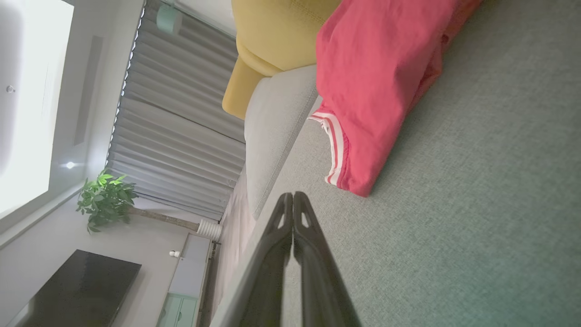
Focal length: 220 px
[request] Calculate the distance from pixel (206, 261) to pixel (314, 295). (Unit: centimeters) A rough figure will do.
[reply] 327 cm
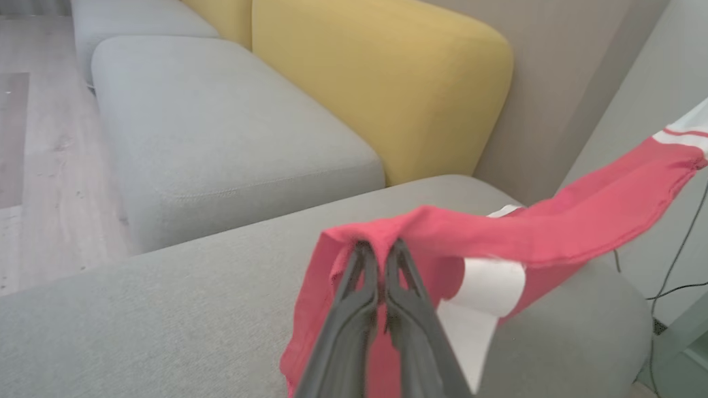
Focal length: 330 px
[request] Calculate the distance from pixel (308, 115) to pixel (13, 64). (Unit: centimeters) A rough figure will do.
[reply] 200 cm
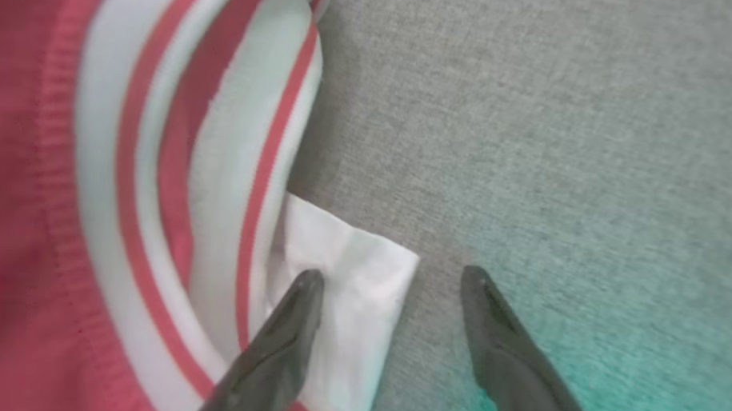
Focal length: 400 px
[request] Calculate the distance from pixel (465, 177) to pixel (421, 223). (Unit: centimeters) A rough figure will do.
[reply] 2 cm
